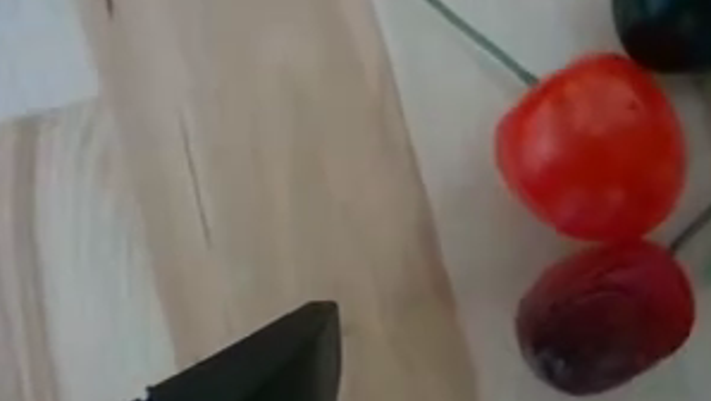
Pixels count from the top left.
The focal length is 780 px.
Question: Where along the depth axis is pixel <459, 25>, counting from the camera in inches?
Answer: ~4.6 inches

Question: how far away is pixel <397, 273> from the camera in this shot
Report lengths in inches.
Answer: ~4.7 inches

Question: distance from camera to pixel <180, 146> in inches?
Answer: ~4.8 inches

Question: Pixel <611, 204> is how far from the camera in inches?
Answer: ~3.8 inches

